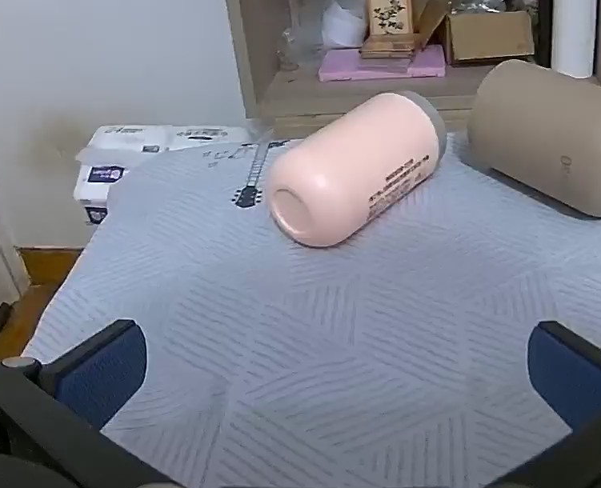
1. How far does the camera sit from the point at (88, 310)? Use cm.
32.2 cm
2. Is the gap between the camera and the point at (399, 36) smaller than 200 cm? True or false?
True
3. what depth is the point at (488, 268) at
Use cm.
30.9 cm
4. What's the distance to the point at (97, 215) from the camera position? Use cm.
93.7 cm
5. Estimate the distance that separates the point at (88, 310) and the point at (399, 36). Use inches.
25.9 in
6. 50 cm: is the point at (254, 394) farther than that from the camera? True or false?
False
